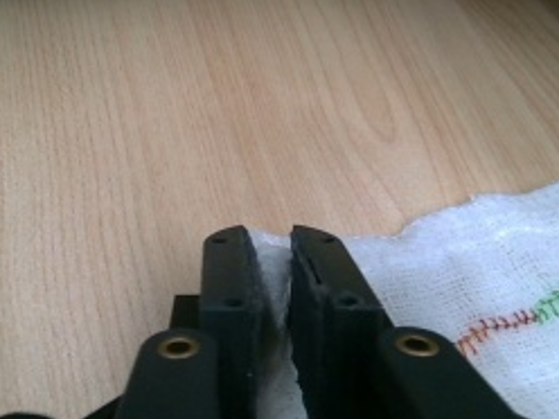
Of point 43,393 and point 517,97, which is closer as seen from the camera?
point 43,393

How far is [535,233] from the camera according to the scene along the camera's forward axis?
0.135 metres

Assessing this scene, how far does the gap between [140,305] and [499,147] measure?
109 millimetres

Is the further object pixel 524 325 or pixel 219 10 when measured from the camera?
pixel 219 10

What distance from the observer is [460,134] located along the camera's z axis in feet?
0.487

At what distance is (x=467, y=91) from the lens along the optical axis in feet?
0.516

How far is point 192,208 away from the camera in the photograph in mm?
123

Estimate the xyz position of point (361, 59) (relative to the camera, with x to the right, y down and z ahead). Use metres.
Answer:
(0.025, -0.046, 0.157)

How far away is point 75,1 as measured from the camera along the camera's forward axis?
0.152 meters

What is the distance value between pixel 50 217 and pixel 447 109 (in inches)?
4.57

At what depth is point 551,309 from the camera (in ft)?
0.409

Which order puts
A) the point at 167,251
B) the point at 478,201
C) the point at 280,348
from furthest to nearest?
the point at 478,201 → the point at 167,251 → the point at 280,348

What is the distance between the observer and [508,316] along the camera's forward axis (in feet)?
0.398

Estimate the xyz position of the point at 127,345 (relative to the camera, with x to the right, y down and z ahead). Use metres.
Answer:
(-0.033, 0.030, 0.104)

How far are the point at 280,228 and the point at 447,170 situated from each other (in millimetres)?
51

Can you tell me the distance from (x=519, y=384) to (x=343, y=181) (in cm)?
6.2

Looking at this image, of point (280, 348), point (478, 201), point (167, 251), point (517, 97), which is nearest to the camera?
point (280, 348)

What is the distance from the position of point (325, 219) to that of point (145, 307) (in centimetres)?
5.0

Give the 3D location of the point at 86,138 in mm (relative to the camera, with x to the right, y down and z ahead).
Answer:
(-52, -19, 128)

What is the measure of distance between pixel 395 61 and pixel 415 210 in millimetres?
53

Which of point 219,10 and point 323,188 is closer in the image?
point 323,188

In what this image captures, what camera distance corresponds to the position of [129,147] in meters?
0.129

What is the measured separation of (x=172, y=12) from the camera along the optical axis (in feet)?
0.510
